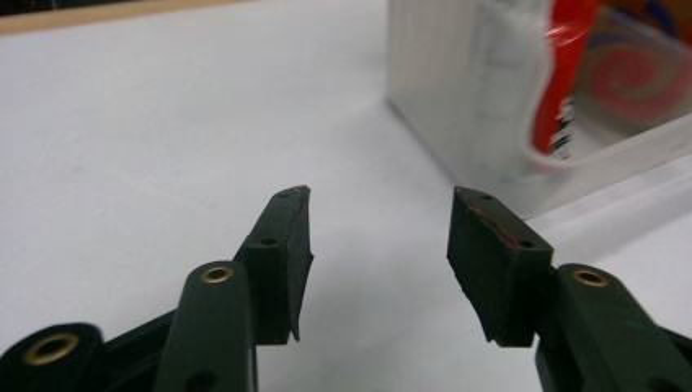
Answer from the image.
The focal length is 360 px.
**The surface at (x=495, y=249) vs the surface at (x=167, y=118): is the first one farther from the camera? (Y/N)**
N

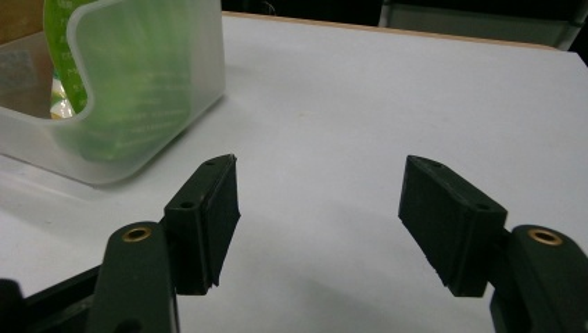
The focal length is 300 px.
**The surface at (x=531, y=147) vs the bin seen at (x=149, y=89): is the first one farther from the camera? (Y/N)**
Y

